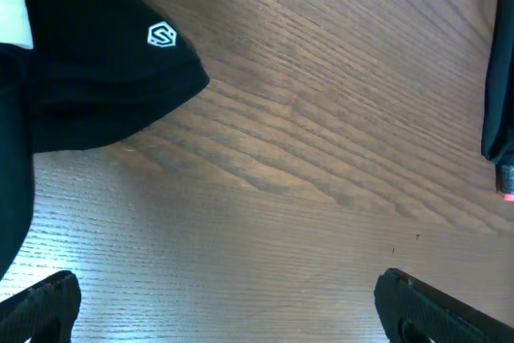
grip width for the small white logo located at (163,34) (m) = 0.017
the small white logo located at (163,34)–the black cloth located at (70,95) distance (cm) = 6.7
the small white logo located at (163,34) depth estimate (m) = 0.193
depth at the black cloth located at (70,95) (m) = 0.170
